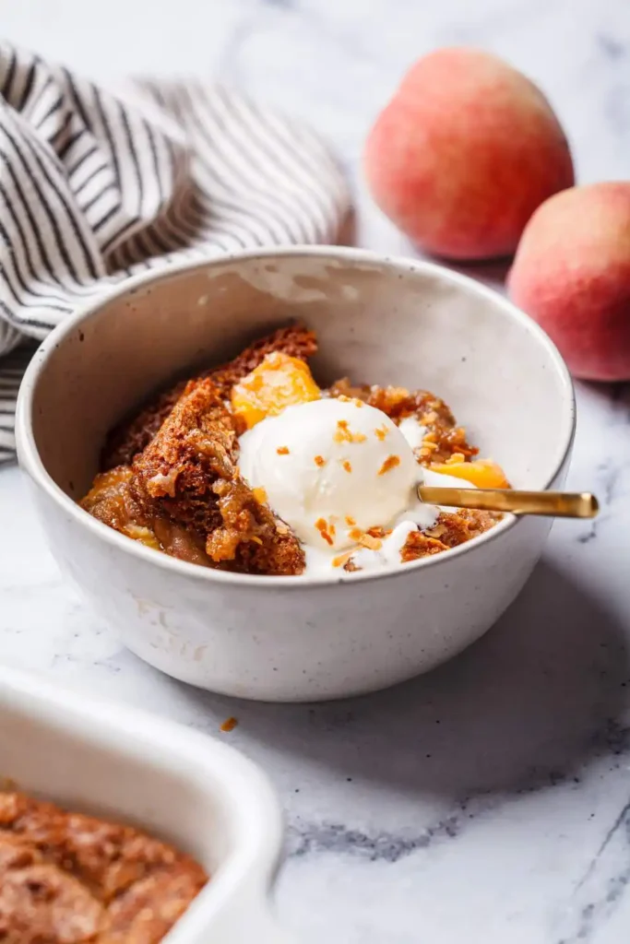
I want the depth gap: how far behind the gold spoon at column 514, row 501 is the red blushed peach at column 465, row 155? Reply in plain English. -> Depth difference is 15.3 centimetres.
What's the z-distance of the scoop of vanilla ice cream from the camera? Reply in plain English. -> 46.5 centimetres or so.
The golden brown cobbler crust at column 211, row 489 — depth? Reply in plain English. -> The camera is 45.4 centimetres from the golden brown cobbler crust at column 211, row 489.
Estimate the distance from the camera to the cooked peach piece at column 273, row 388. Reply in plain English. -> Around 49.8 centimetres.
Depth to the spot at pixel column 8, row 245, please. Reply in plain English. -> 52.8 centimetres from the camera.
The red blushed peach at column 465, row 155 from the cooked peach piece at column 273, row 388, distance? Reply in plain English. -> Around 13.1 centimetres, point to point.
